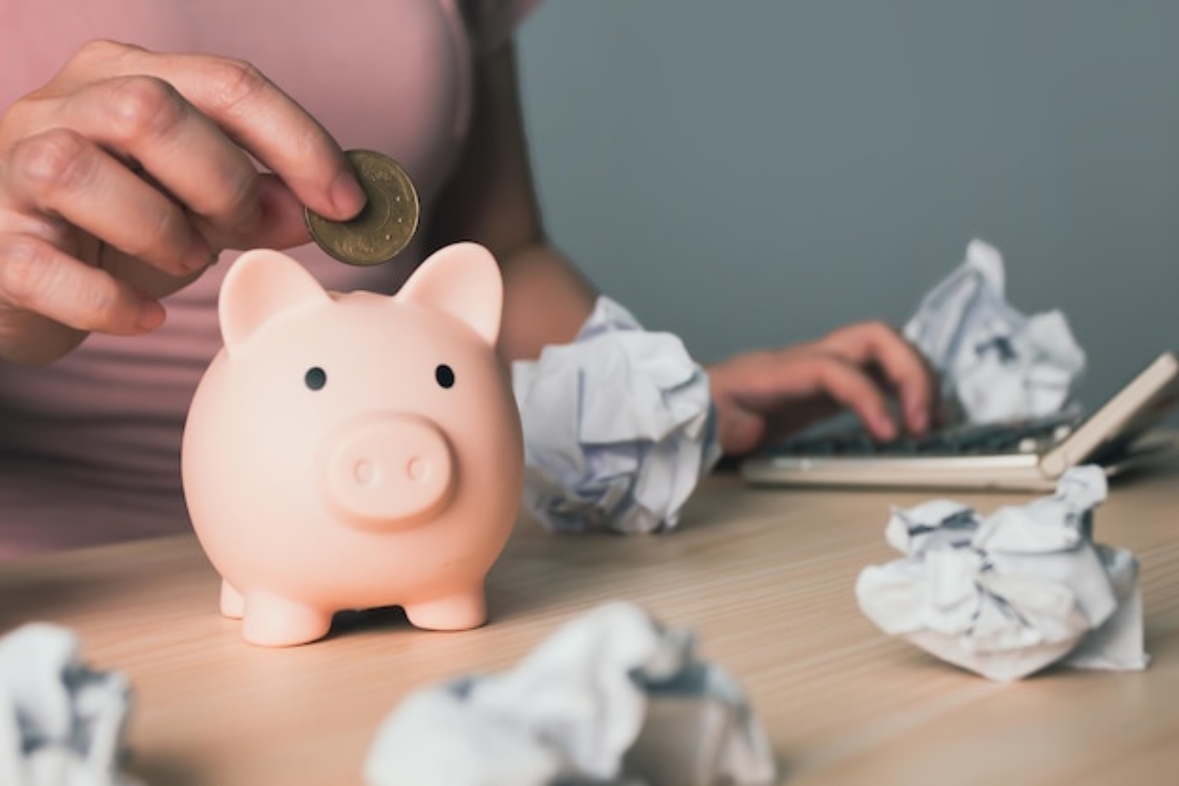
The 3D distance between the coin at (373,217) and the white crumpled paper at (1010,583) comes to 20.1 centimeters.
Looking through the camera, the coin at (373,217) is about 62.5 centimeters away.
In reality, the piggy bank at (355,447) is 9.6 centimeters wide.
The z-distance from the camera to the piggy bank at (355,447) is 55.5 centimeters.
A grasp on the coin at (373,217) requires a jaw opening of about 2.9 centimeters.
